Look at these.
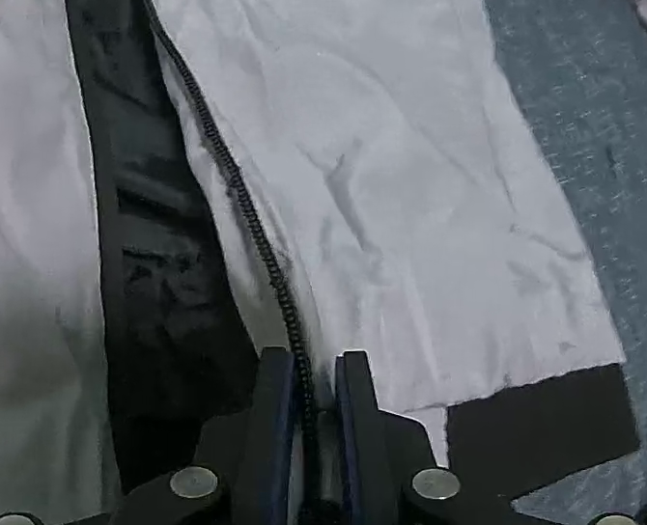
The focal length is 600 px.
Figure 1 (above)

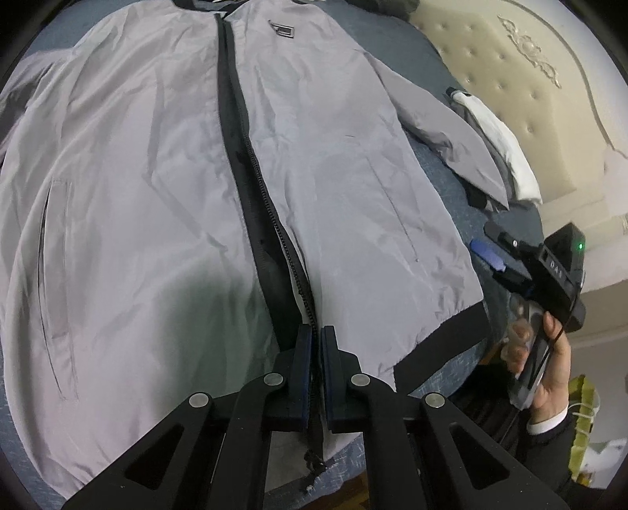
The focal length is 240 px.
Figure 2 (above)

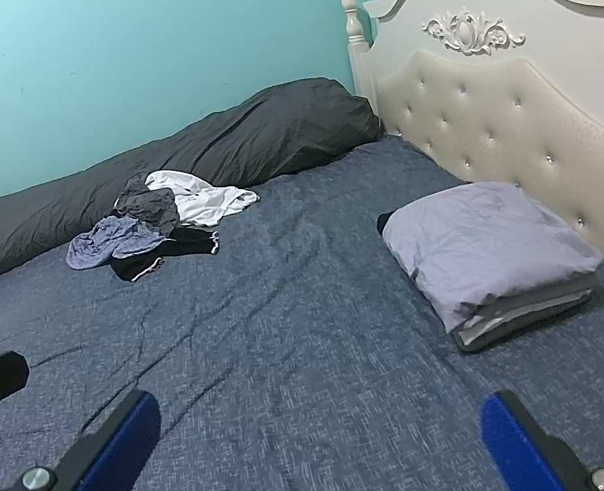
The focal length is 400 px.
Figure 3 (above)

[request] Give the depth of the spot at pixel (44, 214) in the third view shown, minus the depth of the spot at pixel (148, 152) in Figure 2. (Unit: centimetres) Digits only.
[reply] 103.2
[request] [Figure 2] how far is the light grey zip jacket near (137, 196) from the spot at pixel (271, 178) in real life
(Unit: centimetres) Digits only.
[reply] 9.5
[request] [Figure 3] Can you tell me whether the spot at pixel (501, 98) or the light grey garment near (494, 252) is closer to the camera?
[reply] light grey garment near (494, 252)
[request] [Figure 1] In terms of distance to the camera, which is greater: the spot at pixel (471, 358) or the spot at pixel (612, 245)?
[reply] spot at pixel (612, 245)
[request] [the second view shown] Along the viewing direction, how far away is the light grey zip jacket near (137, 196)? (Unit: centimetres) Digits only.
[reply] 12.2
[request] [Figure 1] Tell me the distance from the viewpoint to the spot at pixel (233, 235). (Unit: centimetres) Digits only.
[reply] 15.1
